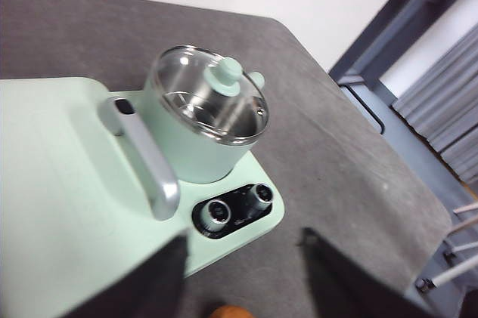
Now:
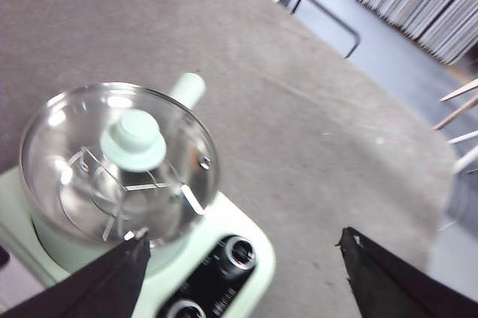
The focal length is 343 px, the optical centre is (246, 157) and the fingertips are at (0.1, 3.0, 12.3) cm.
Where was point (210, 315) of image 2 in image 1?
[231, 223]
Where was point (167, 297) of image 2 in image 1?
[204, 199]
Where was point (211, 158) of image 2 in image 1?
[264, 111]
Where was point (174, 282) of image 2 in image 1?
[211, 194]
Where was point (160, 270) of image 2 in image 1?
[203, 183]
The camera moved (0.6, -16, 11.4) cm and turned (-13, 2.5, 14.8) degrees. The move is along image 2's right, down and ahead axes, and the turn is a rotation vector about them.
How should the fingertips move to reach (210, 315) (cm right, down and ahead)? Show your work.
In image 1: (231, 223)
Lens distortion: small
With the camera's turn undone = (231, 223) rotated by (13, -2.5, -14.8) degrees = (224, 149)
Parallax in y = 149 - 315 = -166 px
Pixels from centre = 149 - 157 = -8 px
Depth = (focal length · move down - pixels from centre · move ahead) / parallax = (343 · (-16) - (-8) · 11.4) / (-166) = (-5488 - (-91.2)) / (-166) = -5396.8 / (-166) = 32.5 cm
Right of the camera = (x - centre x) · depth / focal length = (210 - 246) · 32.5 / 343 = -3.4 cm
Down from the camera = (y - centre y) · depth / focal length = (315 - 157) · 32.5 / 343 = 15.0 cm
From the fingertips = (right, down, depth) - fingertips = (-3.4, 15.0, 32.5) - (0.1, 3.0, 12.3) = (-3.5, 12.0, 20.2) cm
Between the fingers? no
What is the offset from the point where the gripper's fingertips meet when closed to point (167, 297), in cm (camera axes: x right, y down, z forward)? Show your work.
In image 1: (204, 199)
Lens distortion: small
With the camera's turn undone = (204, 199) rotated by (13, -2.5, -14.8) degrees = (191, 133)
Parallax in y = 133 - 297 = -164 px
Pixels from centre = 133 - 157 = -24 px
Depth = (focal length · move down - pixels from centre · move ahead) / parallax = (343 · (-16) - (-24) · 11.4) / (-164) = (-5488 - (-273.6)) / (-164) = -5214.4 / (-164) = 31.8 cm
Right of the camera = (x - centre x) · depth / focal length = (167 - 246) · 31.8 / 343 = -7.3 cm
Down from the camera = (y - centre y) · depth / focal length = (297 - 157) · 31.8 / 343 = 13.0 cm
From the fingertips = (right, down, depth) - fingertips = (-7.3, 13.0, 31.8) - (0.1, 3.0, 12.3) = (-7.4, 10.0, 19.5) cm
Between the fingers? no
